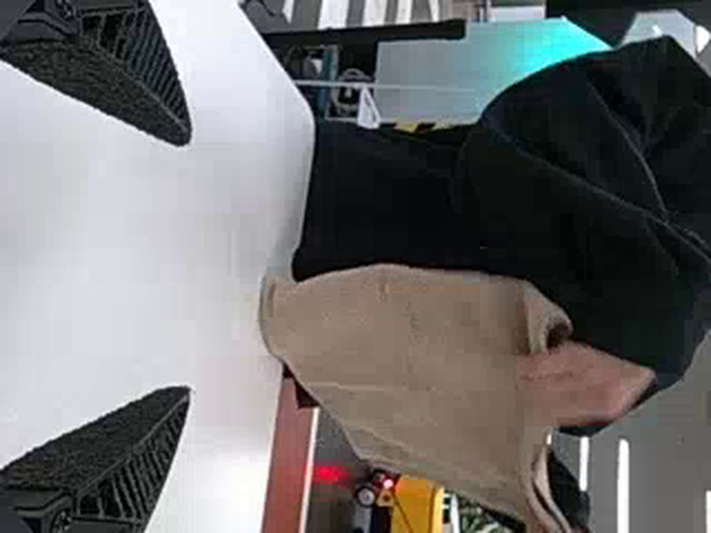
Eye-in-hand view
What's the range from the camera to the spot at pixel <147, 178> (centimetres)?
35.3 cm
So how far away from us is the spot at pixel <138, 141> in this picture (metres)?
0.343 m
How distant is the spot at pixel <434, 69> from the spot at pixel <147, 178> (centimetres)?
211.7 cm
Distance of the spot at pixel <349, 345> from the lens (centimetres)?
46.7 cm
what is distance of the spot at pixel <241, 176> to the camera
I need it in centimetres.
47.0 cm
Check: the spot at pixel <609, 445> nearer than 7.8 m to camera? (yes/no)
yes
